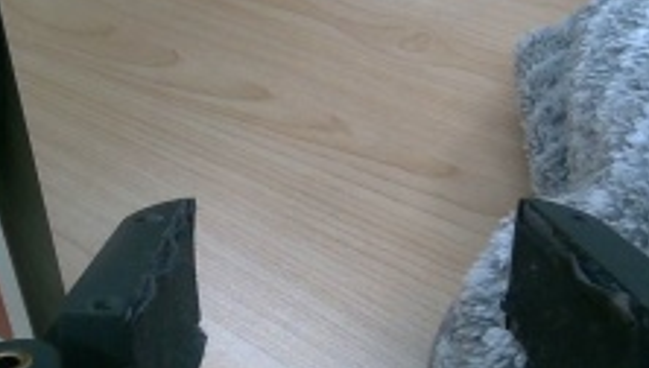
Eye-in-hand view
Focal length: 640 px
Need depth of the point at [135, 21] from the camera. Report lengths in meters. -> 0.303
Which of the point at [185, 226] or the point at [419, 170] is the shorter distance from the camera? -> point at [185, 226]
I'd like to know the distance between the point at [334, 156] and the point at [475, 147]. Report lengths in meters. -> 0.053
what is distance between the point at [419, 170] and the point at [241, 278]
Report lengths in meters. -> 0.076
Could you work out the distance between the point at [594, 316] and the point at [135, 21] (meters)? -> 0.274
